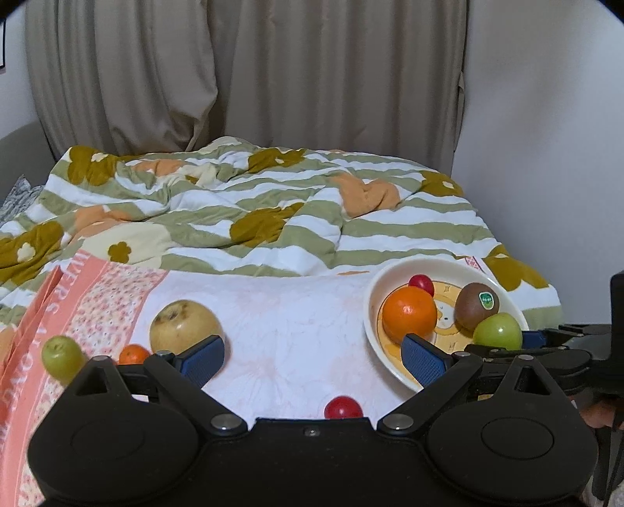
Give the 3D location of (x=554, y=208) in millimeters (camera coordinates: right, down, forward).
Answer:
(728, -192, 637)

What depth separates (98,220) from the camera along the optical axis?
2.322 ft

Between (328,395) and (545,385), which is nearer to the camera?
(545,385)

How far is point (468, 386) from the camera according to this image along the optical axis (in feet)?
0.259

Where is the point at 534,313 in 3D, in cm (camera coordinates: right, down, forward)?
(44.2, 8.2, 45.3)

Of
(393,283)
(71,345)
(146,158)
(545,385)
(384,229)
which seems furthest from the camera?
(146,158)

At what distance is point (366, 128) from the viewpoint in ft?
4.172

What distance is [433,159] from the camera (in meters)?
1.322

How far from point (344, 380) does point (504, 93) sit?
113.2cm

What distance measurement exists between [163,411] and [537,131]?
3.519 feet

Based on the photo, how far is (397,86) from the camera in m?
1.123

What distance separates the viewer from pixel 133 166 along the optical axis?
33.34 inches

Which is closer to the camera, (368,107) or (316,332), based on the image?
(316,332)

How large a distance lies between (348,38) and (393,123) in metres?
0.485

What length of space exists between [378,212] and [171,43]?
1083mm

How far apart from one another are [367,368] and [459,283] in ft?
0.570

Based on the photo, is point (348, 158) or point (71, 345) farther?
point (348, 158)

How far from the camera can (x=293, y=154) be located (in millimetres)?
1150

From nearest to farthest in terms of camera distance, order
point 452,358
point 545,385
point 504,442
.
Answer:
point 504,442 → point 545,385 → point 452,358

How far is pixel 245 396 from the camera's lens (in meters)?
0.244

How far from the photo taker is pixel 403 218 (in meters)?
0.820

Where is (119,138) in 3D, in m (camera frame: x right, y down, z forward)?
(-0.923, -0.639, 1.054)

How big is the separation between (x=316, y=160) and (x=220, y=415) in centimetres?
109.1
